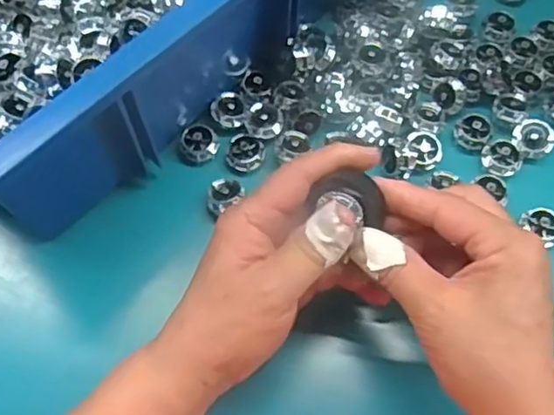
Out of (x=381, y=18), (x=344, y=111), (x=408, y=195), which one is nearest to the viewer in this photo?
(x=408, y=195)

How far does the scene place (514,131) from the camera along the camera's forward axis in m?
0.413

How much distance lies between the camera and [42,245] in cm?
39.5

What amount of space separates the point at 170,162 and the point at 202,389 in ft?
0.542

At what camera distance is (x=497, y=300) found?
0.270 m

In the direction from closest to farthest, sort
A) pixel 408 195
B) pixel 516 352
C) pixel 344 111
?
pixel 516 352
pixel 408 195
pixel 344 111

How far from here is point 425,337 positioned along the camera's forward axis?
0.913ft

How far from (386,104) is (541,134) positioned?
10.2 cm

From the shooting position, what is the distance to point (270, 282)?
29.2 centimetres

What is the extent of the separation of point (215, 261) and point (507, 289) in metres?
0.133

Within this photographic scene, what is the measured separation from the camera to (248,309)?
289 mm

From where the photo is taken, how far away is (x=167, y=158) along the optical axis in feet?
1.354

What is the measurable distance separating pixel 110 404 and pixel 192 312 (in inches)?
2.25

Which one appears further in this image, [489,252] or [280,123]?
[280,123]

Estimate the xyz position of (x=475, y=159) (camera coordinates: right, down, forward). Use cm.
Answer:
(13.2, -3.2, 41.6)

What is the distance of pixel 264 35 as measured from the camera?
1.347ft

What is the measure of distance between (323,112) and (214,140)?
0.074 metres

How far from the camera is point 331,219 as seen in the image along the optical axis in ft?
0.964

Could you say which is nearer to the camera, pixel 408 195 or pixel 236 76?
pixel 408 195

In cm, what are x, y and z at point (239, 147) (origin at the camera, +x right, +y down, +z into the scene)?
(-2.4, -3.9, 40.9)

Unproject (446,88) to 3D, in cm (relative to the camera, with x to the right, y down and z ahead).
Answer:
(11.5, -8.1, 42.5)

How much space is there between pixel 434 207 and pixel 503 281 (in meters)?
0.048

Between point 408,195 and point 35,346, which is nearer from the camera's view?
point 408,195
